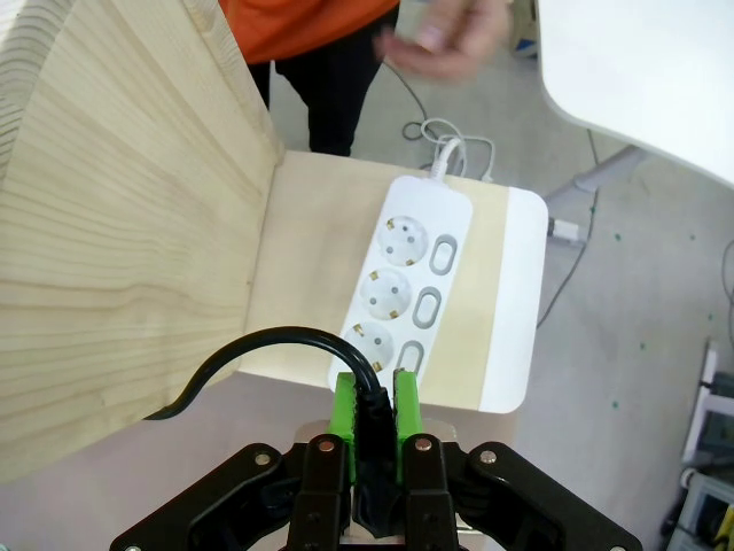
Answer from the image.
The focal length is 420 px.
Q1. Out of the white power strip at pixel <419, 288> and the surface at <125, 38>, which one is the farther away?
A1. white power strip at pixel <419, 288>

Q2. Camera distance of the surface at <200, 249>? Use centimetres. Leave out the unit.
A2. 21.9

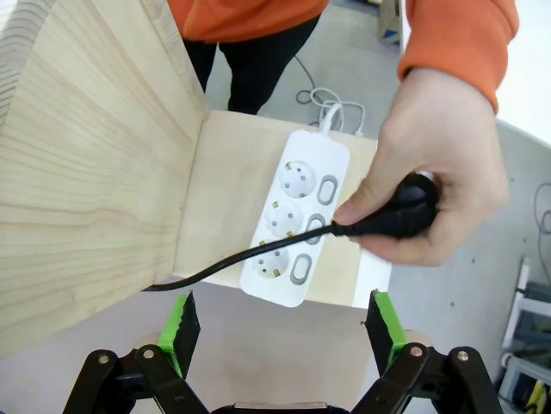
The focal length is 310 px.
Q3. Out of the surface at <361, 12> and the surface at <323, 371>, which one is the farther away?
A3. surface at <361, 12>

Q4. Camera distance of the surface at <426, 291>? Use centimetres. Leave out the unit.
A4. 130.7

